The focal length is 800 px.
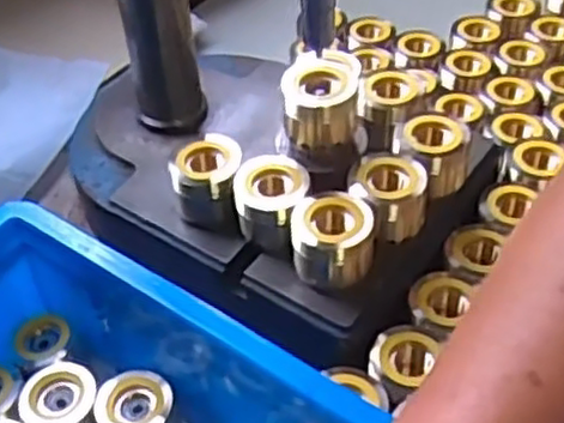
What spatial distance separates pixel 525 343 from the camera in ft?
0.844

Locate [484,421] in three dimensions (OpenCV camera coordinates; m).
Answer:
(0.060, 0.062, 0.247)

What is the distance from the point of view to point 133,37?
0.472 metres

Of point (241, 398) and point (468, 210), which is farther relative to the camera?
point (468, 210)

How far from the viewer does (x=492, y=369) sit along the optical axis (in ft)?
0.841

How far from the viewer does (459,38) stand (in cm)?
62.8

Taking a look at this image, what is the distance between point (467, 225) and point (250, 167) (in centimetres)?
13.1

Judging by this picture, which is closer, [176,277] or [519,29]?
[176,277]

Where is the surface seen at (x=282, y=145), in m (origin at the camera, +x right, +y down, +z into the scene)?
(0.000, -0.037, 0.453)

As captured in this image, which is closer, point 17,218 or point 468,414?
point 468,414

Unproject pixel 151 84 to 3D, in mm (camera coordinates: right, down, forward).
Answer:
(-81, -79, 494)

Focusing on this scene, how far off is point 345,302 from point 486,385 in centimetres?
16.4

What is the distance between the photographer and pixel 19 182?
0.532 metres

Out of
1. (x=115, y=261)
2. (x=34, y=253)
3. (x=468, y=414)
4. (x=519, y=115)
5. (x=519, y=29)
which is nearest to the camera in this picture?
(x=468, y=414)

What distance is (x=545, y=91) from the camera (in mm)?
579

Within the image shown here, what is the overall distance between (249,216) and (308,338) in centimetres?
7.0

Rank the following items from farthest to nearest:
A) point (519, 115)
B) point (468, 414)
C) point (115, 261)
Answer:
1. point (519, 115)
2. point (115, 261)
3. point (468, 414)

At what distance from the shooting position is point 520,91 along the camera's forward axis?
0.580 metres

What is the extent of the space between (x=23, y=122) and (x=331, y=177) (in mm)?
260

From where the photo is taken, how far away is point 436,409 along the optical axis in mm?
258

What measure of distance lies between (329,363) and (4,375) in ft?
0.581

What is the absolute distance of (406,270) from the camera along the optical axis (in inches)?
17.27

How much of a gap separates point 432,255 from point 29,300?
0.756 ft
